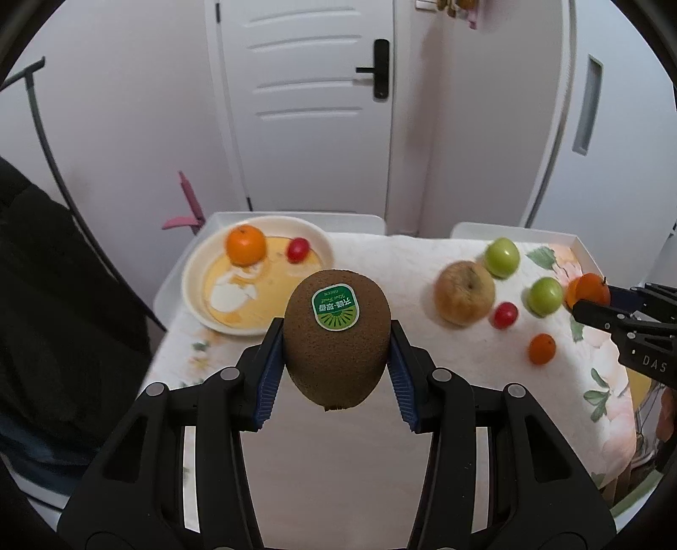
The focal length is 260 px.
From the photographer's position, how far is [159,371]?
22.0 centimetres

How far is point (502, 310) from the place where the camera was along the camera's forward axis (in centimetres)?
25.1

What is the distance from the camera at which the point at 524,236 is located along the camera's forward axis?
343 millimetres

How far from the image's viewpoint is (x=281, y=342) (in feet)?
0.332

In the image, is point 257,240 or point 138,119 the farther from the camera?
point 138,119

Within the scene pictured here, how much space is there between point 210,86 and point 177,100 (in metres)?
0.257

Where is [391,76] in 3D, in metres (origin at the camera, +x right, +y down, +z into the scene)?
(0.226, -0.758, 0.873)

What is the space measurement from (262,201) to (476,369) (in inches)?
52.76

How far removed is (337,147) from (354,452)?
1.168 m

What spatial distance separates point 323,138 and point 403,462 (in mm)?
1189

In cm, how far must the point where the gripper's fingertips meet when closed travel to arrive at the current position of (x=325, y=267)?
19.5

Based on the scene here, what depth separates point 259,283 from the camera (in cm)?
31.5

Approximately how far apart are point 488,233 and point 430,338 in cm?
20.5

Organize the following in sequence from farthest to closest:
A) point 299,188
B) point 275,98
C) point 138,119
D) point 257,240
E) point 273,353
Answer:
point 299,188 > point 275,98 > point 138,119 > point 257,240 > point 273,353

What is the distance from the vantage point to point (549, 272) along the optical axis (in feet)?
1.033

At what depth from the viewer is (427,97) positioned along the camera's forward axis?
2.988ft

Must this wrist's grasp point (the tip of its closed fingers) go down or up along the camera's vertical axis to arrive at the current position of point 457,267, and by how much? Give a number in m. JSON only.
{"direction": "up", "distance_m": 0.026}

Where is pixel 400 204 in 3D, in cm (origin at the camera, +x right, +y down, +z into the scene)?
(33.2, -28.2, 130.9)

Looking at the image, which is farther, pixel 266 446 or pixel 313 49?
pixel 313 49

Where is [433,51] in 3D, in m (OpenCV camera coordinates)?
(0.392, -0.846, 0.757)

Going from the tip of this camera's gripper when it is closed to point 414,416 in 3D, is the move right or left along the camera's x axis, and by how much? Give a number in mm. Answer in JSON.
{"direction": "right", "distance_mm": 24}

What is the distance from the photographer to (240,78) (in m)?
0.903

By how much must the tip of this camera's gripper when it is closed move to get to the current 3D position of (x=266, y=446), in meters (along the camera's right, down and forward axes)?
(-0.062, 0.131, 0.049)

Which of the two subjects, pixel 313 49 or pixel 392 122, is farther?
pixel 392 122

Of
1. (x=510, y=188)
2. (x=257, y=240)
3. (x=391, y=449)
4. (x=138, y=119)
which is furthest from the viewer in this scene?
(x=138, y=119)

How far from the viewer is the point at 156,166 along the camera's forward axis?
691 millimetres

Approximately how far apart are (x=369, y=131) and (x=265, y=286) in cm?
98.4
